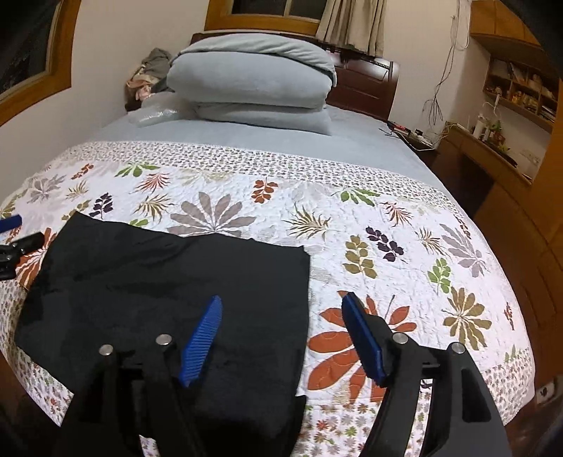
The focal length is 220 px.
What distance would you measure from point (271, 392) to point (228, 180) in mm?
464

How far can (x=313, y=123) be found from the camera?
80.4 cm

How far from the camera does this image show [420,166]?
819 mm

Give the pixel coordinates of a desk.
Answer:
(500,183)

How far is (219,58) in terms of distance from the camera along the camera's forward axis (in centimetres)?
61.5

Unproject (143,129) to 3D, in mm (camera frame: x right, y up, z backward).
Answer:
(-585, 464, -687)

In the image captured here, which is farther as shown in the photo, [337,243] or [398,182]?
[398,182]

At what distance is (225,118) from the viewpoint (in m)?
0.801

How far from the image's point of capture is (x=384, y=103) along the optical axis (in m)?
1.405

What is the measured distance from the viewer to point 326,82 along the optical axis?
0.696 m

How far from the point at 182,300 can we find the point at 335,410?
0.640 feet

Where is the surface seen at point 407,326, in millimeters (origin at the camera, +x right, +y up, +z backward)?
(180, -124, -251)

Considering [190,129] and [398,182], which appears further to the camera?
[190,129]

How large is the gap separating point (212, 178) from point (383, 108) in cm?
169.0

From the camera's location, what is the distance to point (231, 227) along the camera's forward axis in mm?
376

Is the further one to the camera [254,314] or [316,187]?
[316,187]

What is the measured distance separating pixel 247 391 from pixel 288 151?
67.0 cm

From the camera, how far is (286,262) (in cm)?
23.3
